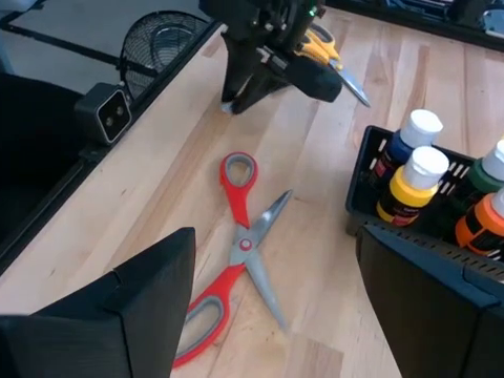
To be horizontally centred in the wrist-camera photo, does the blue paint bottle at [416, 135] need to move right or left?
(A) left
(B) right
A
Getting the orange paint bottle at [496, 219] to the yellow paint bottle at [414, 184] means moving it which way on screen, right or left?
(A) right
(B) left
B
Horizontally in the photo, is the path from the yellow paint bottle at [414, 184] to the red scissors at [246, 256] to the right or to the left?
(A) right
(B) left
B
